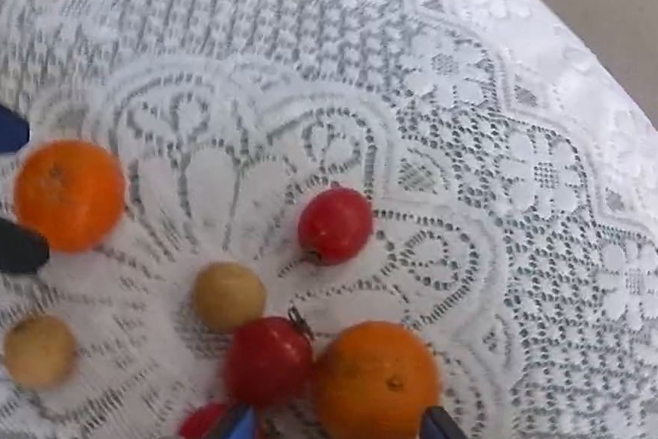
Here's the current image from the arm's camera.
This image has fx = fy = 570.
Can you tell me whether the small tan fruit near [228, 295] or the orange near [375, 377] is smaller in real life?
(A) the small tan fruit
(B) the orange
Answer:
(A)
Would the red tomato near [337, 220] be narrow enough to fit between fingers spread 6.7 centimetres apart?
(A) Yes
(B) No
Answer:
(A)
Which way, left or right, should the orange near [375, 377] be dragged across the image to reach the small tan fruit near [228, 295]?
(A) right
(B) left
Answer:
(B)
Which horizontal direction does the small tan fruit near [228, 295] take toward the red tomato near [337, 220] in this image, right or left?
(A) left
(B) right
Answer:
(B)
